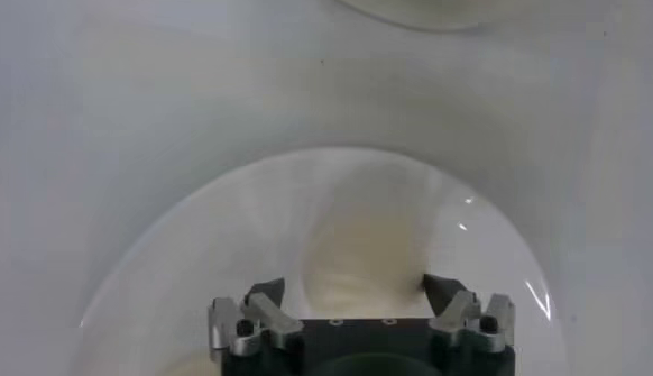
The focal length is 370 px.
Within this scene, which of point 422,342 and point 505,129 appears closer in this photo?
point 422,342

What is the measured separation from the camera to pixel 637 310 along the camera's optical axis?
0.283m

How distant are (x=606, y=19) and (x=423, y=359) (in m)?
0.309

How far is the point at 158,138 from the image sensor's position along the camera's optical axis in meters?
0.227

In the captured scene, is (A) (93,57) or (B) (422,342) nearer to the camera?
(B) (422,342)

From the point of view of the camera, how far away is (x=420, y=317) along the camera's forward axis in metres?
0.246

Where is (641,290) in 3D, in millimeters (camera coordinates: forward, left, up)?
(285, -253, -82)

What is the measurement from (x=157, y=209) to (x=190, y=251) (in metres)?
0.036

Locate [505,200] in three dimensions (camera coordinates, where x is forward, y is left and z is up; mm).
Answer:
(266, -131, -9)

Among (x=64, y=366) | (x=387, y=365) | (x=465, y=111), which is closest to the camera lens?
(x=387, y=365)

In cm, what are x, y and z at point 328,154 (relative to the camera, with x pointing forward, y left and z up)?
(21.7, -0.1, 1.9)

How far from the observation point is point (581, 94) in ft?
0.919

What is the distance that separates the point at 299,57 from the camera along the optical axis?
244mm

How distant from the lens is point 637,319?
283mm

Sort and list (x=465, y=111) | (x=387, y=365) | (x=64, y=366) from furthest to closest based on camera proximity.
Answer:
(x=465, y=111) → (x=64, y=366) → (x=387, y=365)

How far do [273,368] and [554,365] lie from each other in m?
0.221

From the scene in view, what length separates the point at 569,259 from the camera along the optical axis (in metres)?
0.274

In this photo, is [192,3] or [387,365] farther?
[192,3]

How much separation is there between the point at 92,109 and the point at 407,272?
0.718ft

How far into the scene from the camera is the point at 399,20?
0.253 m

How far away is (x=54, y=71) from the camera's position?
0.219 meters

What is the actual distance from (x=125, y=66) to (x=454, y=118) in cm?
21.6
